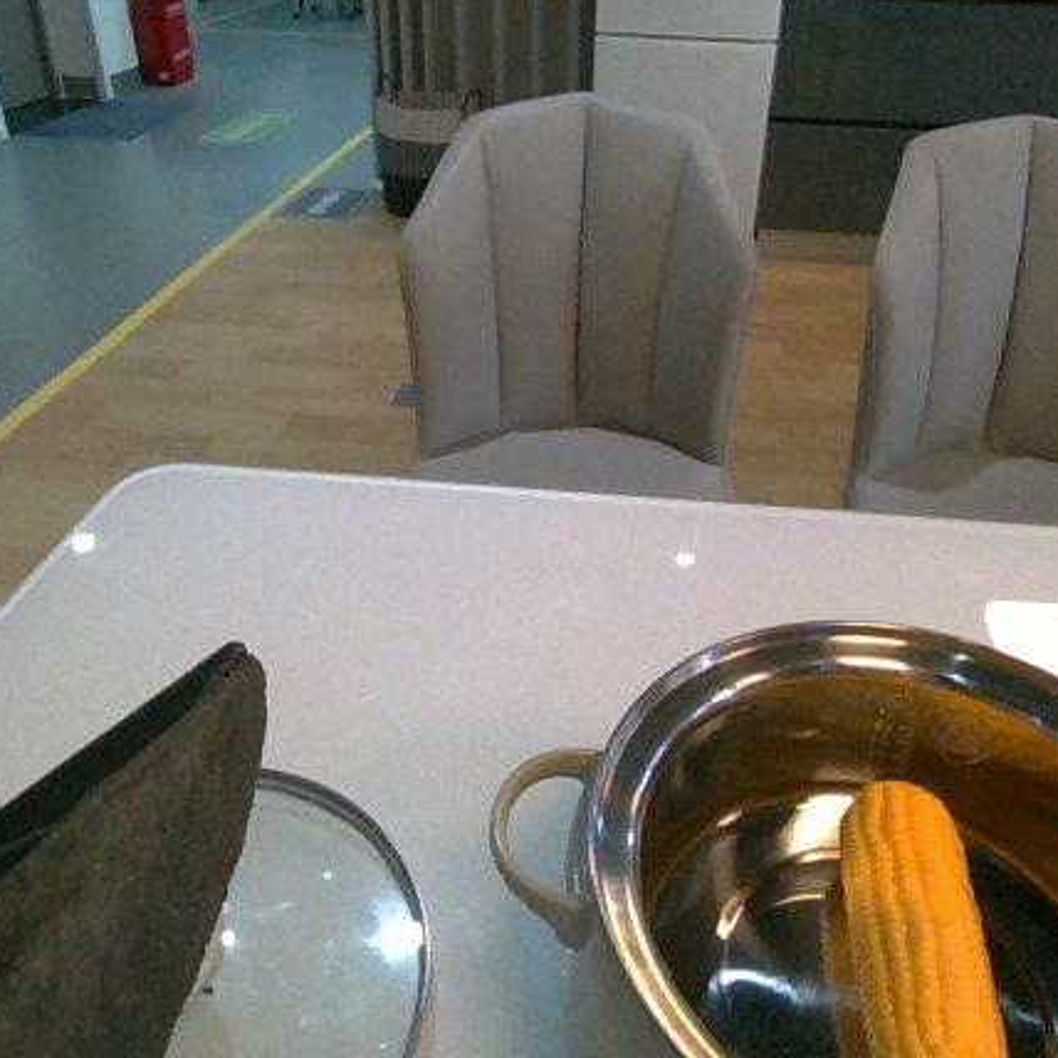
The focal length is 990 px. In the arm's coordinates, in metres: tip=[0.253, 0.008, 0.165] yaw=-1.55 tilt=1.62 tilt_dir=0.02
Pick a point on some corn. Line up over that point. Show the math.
Corn: pixel (923, 923)
Where the gripper would land: below the picture
Gap right in the picture ≈ 0.117 m
Gap up in the picture ≈ 0.149 m
Picture right, in the arm's axes = (cos(yaw), sin(yaw)) = (cos(-1.55), sin(-1.55)) = (0.021, -1.000)
Picture up, in the arm's axes = (-sin(yaw), cos(yaw)) = (1.000, 0.021)
Move = gap right × picture right + gap up × picture up = 0.117 × (0.021, -1.000) + 0.149 × (1.000, 0.021) = (0.151, -0.114) m
Target = tip + move = (0.253, 0.008) + (0.151, -0.114) = (0.404, -0.106) m
Length of the move = √(0.151² + (-0.114)²) = 0.189 m
Lined up already (within 0.02 m)? 0.189 ≥ 0.02, so no
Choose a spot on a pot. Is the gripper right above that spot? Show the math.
Pot: pixel (641, 737)
Where the gripper would land: below the picture
Gap right in the picture ≈ 0.025 m
Gap up in the picture ≈ 0.219 m
Picture right, in the arm's axes = (cos(yaw), sin(yaw)) = (cos(-1.55), sin(-1.55)) = (0.021, -1.000)
Picture up, in the arm's axes = (-sin(yaw), cos(yaw)) = (1.000, 0.021)
Move = gap right × picture right + gap up × picture up = 0.025 × (0.021, -1.000) + 0.219 × (1.000, 0.021) = (0.220, -0.020) m
Target = tip + move = (0.253, 0.008) + (0.220, -0.020) = (0.473, -0.012) m
Length of the move = √(0.220² + (-0.020)²) = 0.221 m
Lined up (within 0.02 m)? 0.221 ≥ 0.02, so no
